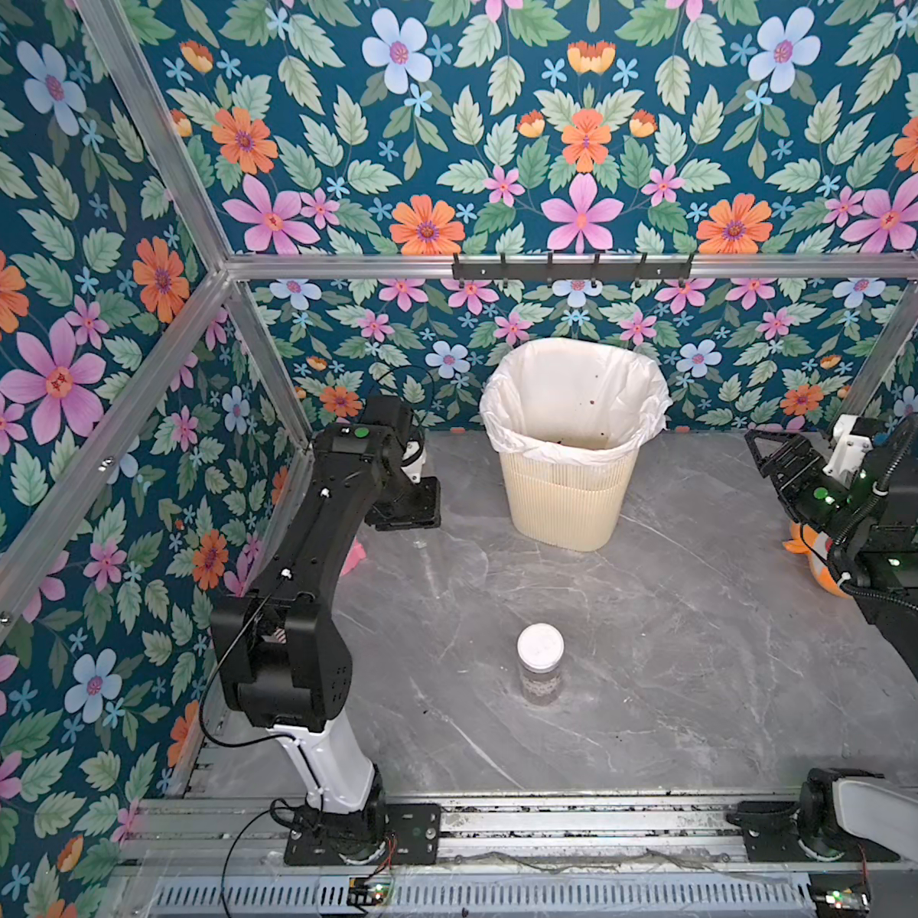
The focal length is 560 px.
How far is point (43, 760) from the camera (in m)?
0.635
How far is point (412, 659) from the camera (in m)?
0.921
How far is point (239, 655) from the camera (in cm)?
46.9
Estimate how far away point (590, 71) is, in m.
0.743
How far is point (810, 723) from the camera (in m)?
0.846
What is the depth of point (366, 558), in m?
1.018
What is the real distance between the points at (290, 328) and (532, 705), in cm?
80.6
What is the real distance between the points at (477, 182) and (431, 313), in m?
0.253
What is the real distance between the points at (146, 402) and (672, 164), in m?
0.814
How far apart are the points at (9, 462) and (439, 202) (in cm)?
64.7
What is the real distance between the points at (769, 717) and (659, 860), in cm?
26.5
